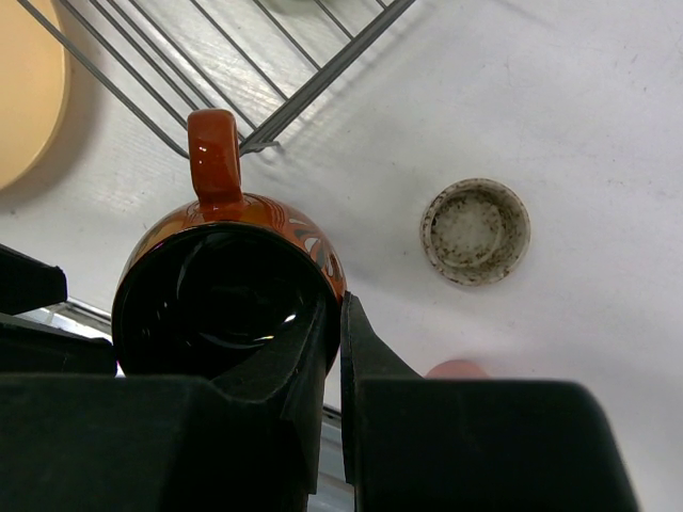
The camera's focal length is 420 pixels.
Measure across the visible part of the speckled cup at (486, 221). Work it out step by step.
True size ~ 7.1 cm
Endpoints: (438, 270), (514, 194)
Apparent size = sqrt((514 - 438)**2 + (270 - 194)**2) = 107 px
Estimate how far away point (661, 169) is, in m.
0.31
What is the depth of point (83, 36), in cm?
30.6
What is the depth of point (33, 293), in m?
0.15
